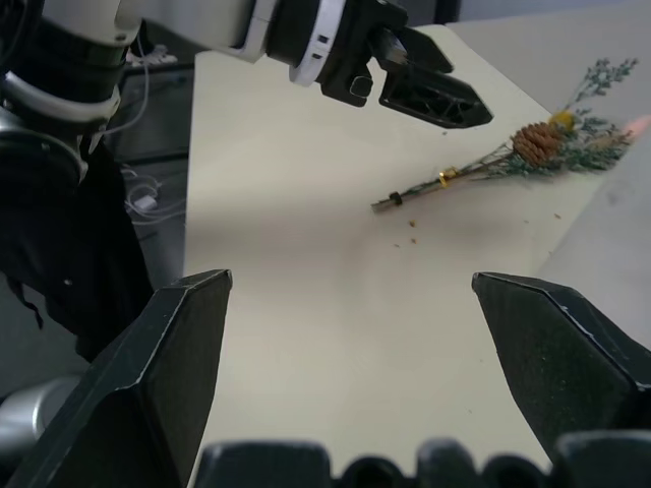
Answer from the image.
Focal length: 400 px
Guess how far the surface at column 563, row 313 is from the lens. [millimetres]
Answer: 71 millimetres.
The surface at column 442, row 84 nearer to the lens than the surface at column 646, row 197? Write 1 for yes and 0 for no.
Answer: 0
Quick one: depth of the surface at column 65, row 176? [millimetres]
Answer: 273 millimetres.
Which of the two, the surface at column 201, row 141 or the surface at column 573, row 372, is further from the camera?
Answer: The surface at column 201, row 141.
Please estimate how far the surface at column 442, row 84 lies from the surface at column 65, row 176. [millimetres]
Answer: 253 millimetres.
In this picture, how far from the camera is the surface at column 286, row 50? [millimetres]
Answer: 218 millimetres.
